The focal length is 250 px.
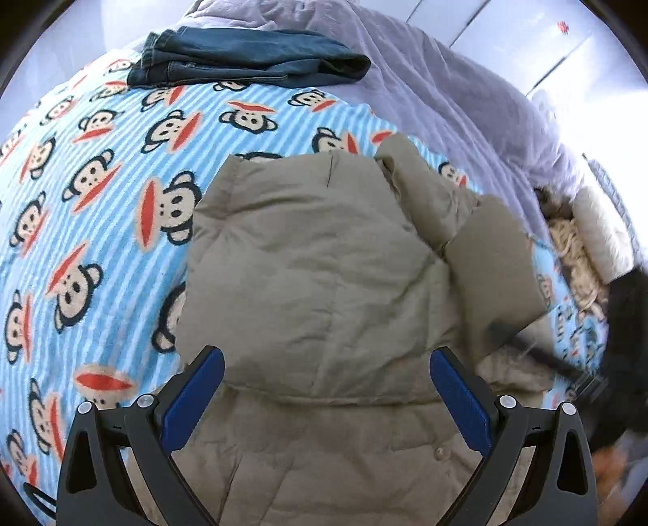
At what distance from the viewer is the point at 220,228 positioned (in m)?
0.167

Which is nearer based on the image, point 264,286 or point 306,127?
point 264,286

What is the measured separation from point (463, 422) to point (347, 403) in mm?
107

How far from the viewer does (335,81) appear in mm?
369

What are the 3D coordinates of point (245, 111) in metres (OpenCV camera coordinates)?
(-0.104, -0.203, 0.258)

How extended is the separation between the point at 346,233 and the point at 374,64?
534 mm

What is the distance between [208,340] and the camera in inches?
5.56

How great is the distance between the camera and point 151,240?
0.172 m

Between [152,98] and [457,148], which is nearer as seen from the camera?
[152,98]

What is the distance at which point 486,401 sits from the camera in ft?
0.205

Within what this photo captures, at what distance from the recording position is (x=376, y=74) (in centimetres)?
43.1

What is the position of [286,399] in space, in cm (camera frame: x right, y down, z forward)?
(-2.6, 8.5, 14.7)

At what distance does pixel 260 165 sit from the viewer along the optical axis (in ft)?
0.605

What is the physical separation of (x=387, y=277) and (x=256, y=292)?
0.350ft

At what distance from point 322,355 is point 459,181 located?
1.314 feet

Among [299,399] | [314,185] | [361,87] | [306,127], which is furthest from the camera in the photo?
[361,87]

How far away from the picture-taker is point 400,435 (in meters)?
0.167

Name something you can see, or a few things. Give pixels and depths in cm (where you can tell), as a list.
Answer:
- rumpled lilac duvet (425, 89): 50.3 cm
- khaki puffer jacket (324, 283): 18.2 cm
- bed (101, 170)
- round snap button (440, 453): 17.5 cm
